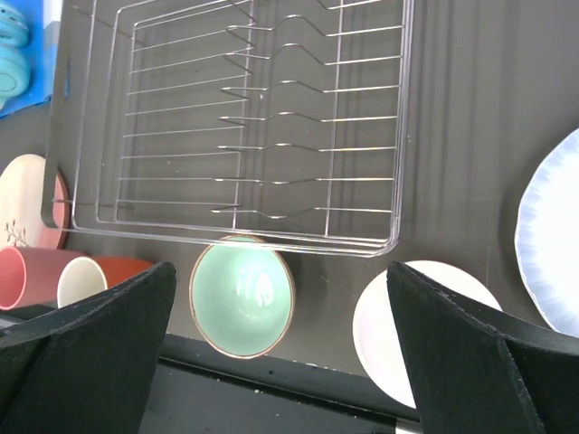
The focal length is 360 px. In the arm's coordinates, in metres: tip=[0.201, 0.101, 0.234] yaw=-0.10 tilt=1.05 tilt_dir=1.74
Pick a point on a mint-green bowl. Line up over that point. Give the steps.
Mint-green bowl: at (242, 291)
Going straight down, the gripper lands at: (377, 265)
Offset right in the picture ~ -0.144 m
Offset up in the picture ~ -0.030 m
Picture right, in the arm's axes = (cos(yaw), sin(yaw)) = (cos(-0.10), sin(-0.10)) = (0.995, -0.100)
Picture up, in the arm's axes = (-sin(yaw), cos(yaw)) = (0.100, 0.995)
Move = offset right * picture right + offset up * picture up = -0.144 * (0.995, -0.100) + (-0.030) * (0.100, 0.995) = (-0.146, -0.015) m
Target = tip + move = (0.201, 0.101) + (-0.146, -0.015) = (0.055, 0.086) m
Distance to move = sqrt((-0.146)**2 + (-0.015)**2) = 0.147 m
Lined up before moving (within 0.02 m)? 0.147 >= 0.02, so no
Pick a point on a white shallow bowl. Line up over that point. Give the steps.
White shallow bowl: at (547, 228)
Going straight down, the gripper lands at: (377, 265)
Offset right in the picture ~ 0.136 m
Offset up in the picture ~ 0.029 m
Picture right, in the arm's axes = (cos(yaw), sin(yaw)) = (cos(-0.10), sin(-0.10)) = (0.995, -0.100)
Picture up, in the arm's axes = (-sin(yaw), cos(yaw)) = (0.100, 0.995)
Move = offset right * picture right + offset up * picture up = 0.136 * (0.995, -0.100) + 0.029 * (0.100, 0.995) = (0.138, 0.015) m
Target = tip + move = (0.201, 0.101) + (0.138, 0.015) = (0.339, 0.116) m
Distance to move = sqrt(0.138**2 + 0.015**2) = 0.139 m
Lined up before moving (within 0.02 m)? 0.139 >= 0.02, so no
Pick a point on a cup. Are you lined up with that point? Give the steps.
Cup: at (31, 270)
Going straight down, the gripper lands at: (377, 265)
Offset right in the picture ~ -0.399 m
Offset up in the picture ~ -0.009 m
Picture right, in the arm's axes = (cos(yaw), sin(yaw)) = (cos(-0.10), sin(-0.10)) = (0.995, -0.100)
Picture up, in the arm's axes = (-sin(yaw), cos(yaw)) = (0.100, 0.995)
Move = offset right * picture right + offset up * picture up = -0.399 * (0.995, -0.100) + (-0.009) * (0.100, 0.995) = (-0.398, 0.031) m
Target = tip + move = (0.201, 0.101) + (-0.398, 0.031) = (-0.197, 0.132) m
Distance to move = sqrt((-0.398)**2 + 0.031**2) = 0.399 m
Lined up (within 0.02 m)? 0.399 >= 0.02, so no
